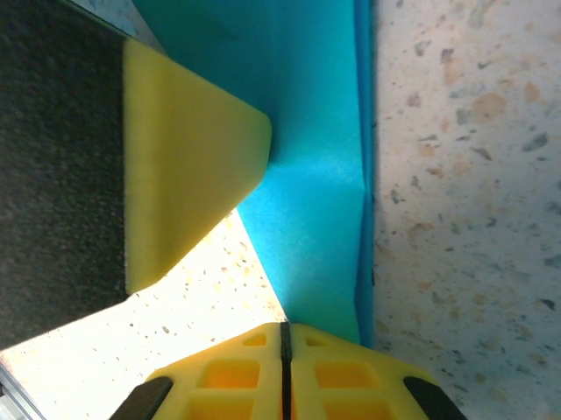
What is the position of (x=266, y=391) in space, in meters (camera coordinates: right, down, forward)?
(-0.003, 0.031, 0.059)

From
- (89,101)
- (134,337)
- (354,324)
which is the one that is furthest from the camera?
(134,337)

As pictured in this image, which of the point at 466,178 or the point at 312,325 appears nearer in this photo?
the point at 466,178

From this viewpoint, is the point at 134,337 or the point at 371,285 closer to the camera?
the point at 371,285

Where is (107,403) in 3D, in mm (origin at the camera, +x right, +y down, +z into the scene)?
(-96, 105, 188)

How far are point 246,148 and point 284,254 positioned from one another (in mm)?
31

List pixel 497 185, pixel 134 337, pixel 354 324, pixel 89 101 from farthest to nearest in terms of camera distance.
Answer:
1. pixel 134 337
2. pixel 354 324
3. pixel 497 185
4. pixel 89 101

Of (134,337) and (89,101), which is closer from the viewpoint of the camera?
(89,101)

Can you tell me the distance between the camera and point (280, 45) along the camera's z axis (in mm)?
68

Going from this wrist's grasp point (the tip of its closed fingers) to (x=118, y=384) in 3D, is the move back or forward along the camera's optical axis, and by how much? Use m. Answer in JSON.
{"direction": "forward", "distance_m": 0.078}

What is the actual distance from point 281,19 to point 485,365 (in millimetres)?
80

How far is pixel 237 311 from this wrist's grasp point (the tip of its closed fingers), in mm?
19

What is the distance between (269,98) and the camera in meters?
0.074

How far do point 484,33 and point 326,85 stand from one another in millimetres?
27

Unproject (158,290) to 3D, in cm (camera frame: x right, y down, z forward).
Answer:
(-4.5, 2.8, 12.4)

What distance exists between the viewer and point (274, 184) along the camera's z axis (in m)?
0.079

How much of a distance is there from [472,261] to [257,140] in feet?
0.154

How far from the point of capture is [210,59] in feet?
0.259

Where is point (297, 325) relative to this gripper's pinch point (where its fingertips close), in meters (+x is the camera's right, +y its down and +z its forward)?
(0.003, -0.007, -0.007)

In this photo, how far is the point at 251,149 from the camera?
2.60 inches

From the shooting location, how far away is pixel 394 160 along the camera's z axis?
0.216ft

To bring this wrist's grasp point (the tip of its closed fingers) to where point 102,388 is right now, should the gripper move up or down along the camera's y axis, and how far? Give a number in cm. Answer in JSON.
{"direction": "down", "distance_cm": 6.0}

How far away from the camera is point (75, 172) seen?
4.0 centimetres

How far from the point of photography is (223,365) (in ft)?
0.230

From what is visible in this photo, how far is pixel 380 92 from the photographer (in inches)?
2.48

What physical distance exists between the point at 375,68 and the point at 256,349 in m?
0.061

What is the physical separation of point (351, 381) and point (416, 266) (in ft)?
0.090
